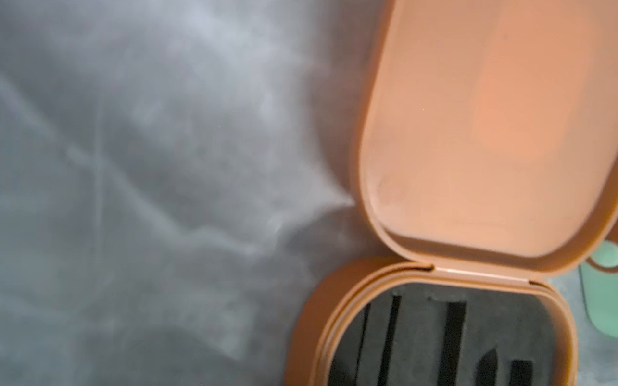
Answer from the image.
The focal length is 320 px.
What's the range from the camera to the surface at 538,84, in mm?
approx. 95 mm
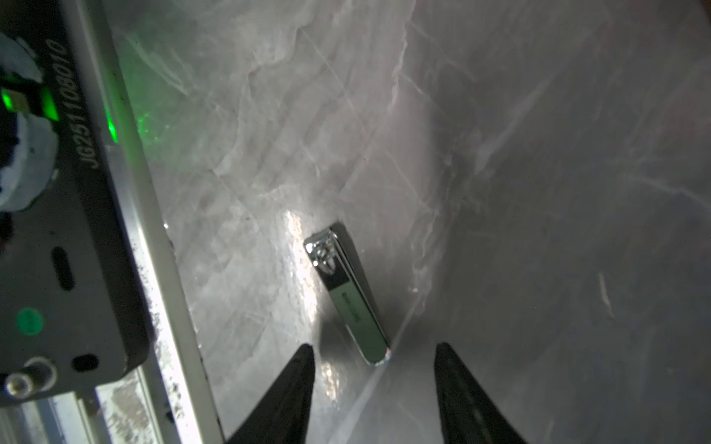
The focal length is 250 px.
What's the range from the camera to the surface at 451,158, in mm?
approx. 101 mm
